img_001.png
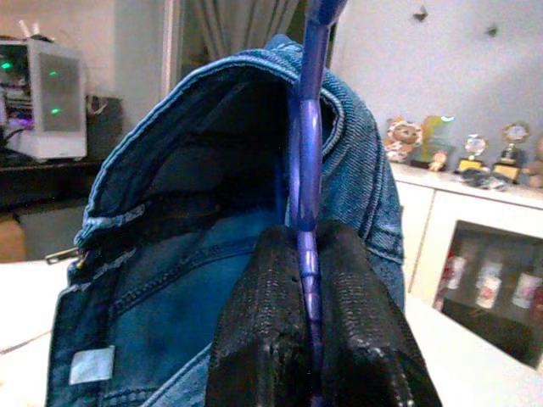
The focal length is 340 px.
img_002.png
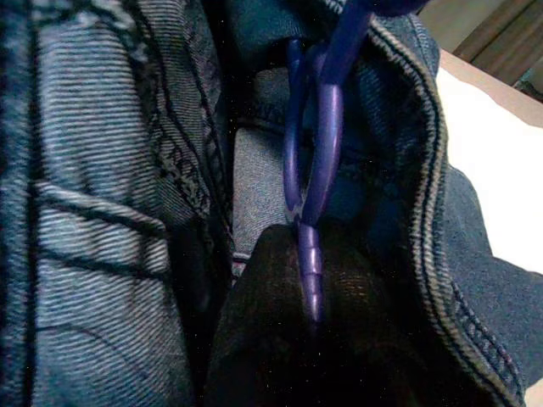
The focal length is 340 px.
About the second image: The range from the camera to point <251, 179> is 13.1 cm.
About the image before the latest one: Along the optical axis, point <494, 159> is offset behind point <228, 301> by 95.6 cm.
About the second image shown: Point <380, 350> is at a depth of 5.4 cm.
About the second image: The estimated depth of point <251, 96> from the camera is 12.9 cm.
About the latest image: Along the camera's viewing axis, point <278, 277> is 6.6 cm out.
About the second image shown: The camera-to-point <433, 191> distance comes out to 6.0 cm.
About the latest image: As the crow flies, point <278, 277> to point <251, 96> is 8.4 cm.
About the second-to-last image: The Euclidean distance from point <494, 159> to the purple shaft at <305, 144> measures 115.6 cm.
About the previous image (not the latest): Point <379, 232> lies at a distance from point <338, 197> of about 1.9 cm.
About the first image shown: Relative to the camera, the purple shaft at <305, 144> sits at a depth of 8.5 cm.
